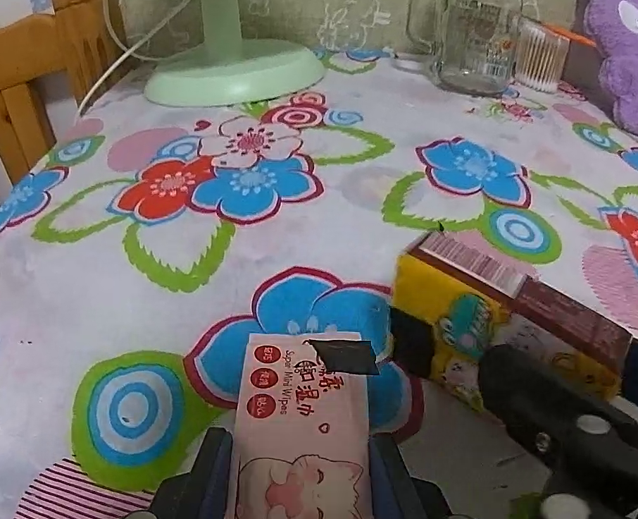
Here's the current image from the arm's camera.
Question: Depth check: is point (198, 39) in front of point (439, 479) from the camera's point of view?
Answer: no

Question: Could you figure out which of point (402, 394) and point (164, 7) is farther away? Use a full sentence.
Answer: Comparing point (164, 7) and point (402, 394), the more distant object is point (164, 7).

Question: Could you estimate how far point (352, 271) is from the camera, in centimetres? Use a full sentence.
Answer: Looking through the camera, point (352, 271) is about 18.8 cm away.

Question: How far off is point (90, 297) from whoever took this picture, in centimetres? Use a full sentence.
Answer: Point (90, 297) is at a depth of 17.5 cm.

Question: How far from point (439, 479) is point (164, 7), in centimetres? Use a full sentence.
Answer: The segment joining point (164, 7) and point (439, 479) has a length of 53.2 cm.

